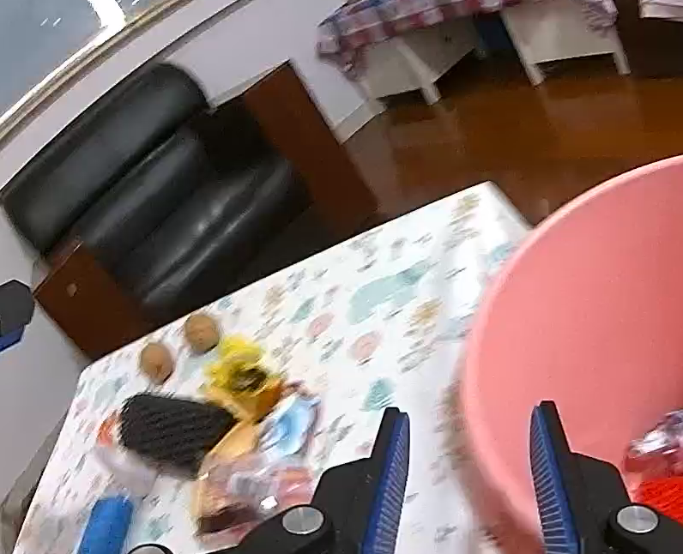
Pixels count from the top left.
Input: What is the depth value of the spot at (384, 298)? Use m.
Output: It's roughly 0.362 metres from the lens.
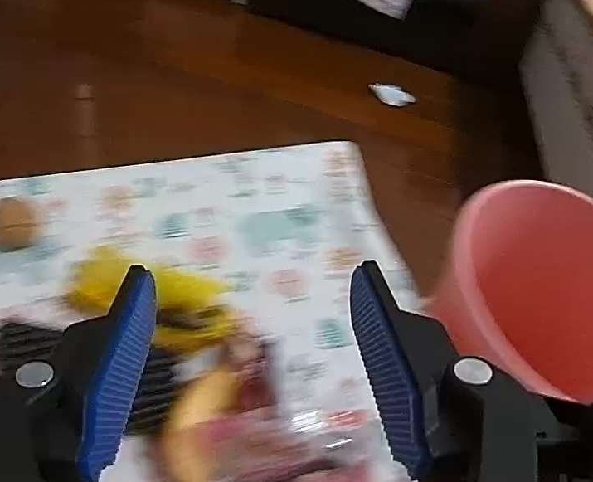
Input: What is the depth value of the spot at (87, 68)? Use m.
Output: It's roughly 1.271 metres from the lens.
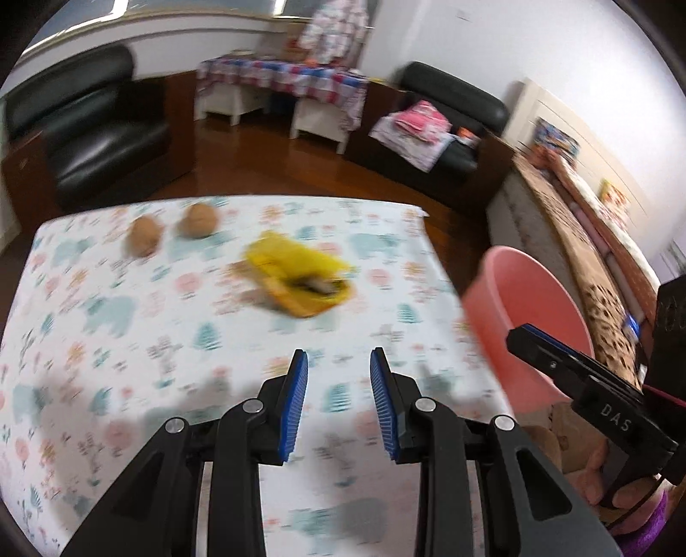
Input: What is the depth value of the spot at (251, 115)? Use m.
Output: It's roughly 1.790 metres from the lens.
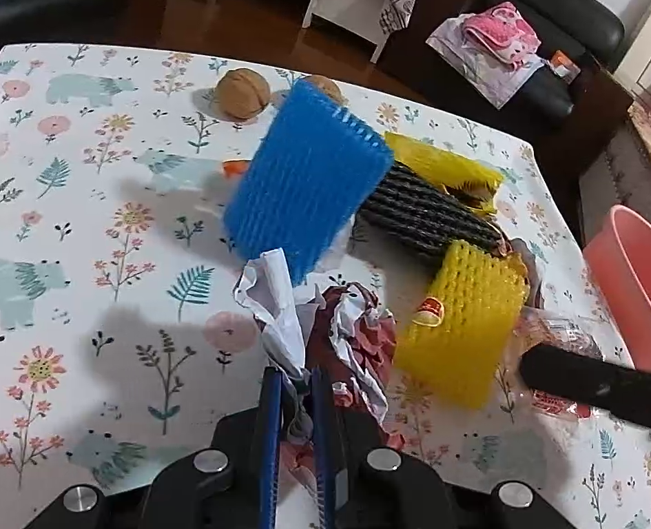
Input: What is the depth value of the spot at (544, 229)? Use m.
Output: It's roughly 0.351 metres from the lens.
